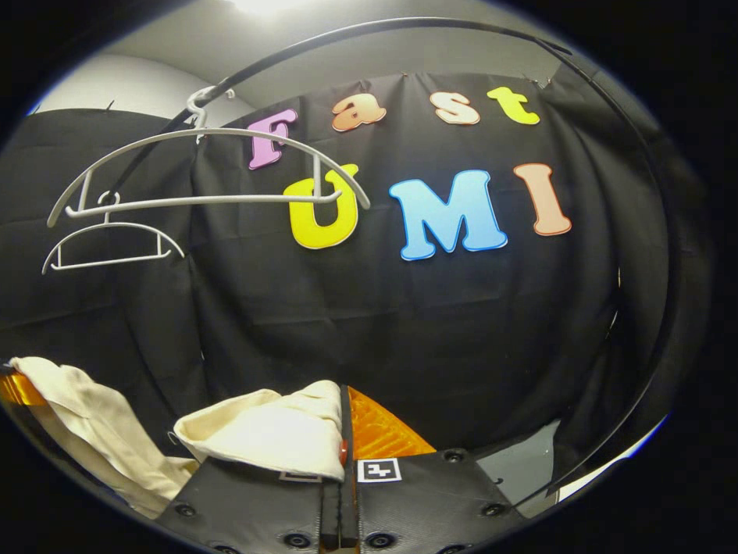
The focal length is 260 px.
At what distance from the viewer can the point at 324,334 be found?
0.775 metres

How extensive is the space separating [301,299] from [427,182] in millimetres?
594

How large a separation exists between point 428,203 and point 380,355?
55.3 centimetres

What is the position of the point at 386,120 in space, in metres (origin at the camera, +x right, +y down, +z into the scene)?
(0.088, -0.658, 0.760)

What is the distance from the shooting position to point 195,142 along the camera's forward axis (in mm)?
944

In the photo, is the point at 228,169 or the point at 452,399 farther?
the point at 228,169

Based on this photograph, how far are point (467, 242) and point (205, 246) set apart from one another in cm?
99.8

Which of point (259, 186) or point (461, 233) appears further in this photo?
point (259, 186)

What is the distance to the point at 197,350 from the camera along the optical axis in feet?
2.731

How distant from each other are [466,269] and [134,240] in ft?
3.908

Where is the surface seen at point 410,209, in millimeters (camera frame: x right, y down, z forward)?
(131, -233, 738)

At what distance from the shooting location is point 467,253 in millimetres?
701

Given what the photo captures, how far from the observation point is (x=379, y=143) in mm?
765

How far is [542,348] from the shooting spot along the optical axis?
66.4cm

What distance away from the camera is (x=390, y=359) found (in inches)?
29.11

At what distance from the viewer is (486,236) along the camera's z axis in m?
0.686

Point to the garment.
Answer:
(275, 433)
